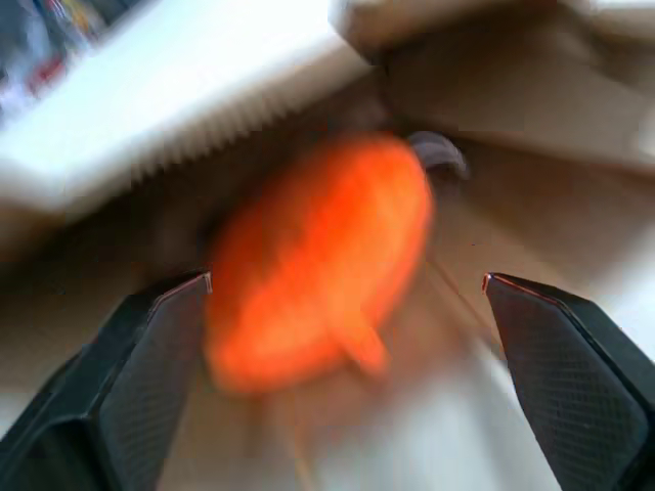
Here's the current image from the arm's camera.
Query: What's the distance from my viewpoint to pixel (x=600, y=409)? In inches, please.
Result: 2.4 in
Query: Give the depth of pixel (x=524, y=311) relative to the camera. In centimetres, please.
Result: 8.4 cm
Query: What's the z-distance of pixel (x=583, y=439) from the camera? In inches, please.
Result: 2.6 in
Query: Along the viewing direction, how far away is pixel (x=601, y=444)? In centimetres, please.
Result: 6.2 cm
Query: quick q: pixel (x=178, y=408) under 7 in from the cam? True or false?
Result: True
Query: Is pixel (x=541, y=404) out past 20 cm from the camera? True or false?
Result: False
